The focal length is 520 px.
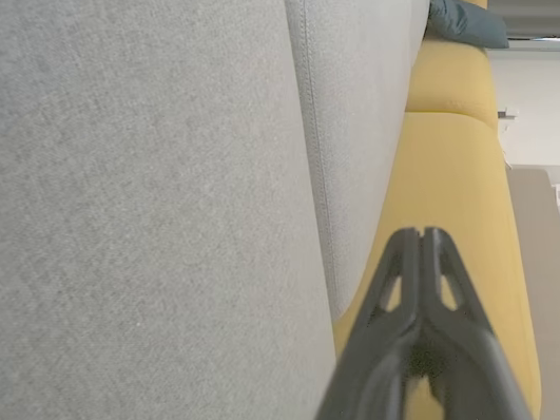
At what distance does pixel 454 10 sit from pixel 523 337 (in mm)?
1897

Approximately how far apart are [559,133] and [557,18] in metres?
1.62

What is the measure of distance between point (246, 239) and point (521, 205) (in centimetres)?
159.5

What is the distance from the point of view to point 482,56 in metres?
2.18

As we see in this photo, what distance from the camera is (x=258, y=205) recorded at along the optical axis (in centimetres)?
32.9

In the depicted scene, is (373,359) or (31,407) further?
(31,407)

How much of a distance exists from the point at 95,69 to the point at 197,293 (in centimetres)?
11.3

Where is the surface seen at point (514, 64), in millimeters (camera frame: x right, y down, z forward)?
(1409, -899, 2918)

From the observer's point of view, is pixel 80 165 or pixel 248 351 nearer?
pixel 80 165

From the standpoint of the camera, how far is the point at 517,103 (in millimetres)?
2437

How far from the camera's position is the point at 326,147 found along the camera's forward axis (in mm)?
667

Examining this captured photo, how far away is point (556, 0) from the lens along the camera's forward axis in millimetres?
3148

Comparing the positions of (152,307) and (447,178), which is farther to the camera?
(447,178)

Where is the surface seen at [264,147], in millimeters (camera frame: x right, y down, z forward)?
(-9, -40, 340)

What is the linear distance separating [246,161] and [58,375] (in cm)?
15.7

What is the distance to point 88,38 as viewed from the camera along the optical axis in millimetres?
193

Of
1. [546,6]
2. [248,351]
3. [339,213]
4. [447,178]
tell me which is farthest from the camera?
[546,6]

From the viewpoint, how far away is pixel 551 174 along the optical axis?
1876mm

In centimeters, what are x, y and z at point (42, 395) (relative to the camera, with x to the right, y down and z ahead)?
(-7.2, 5.8, 18.4)

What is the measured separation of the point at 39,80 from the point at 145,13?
0.06 meters

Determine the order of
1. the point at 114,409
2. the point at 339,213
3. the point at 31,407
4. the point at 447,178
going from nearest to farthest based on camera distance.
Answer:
the point at 31,407 → the point at 114,409 → the point at 339,213 → the point at 447,178

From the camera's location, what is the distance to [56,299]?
0.19m

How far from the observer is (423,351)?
74 millimetres
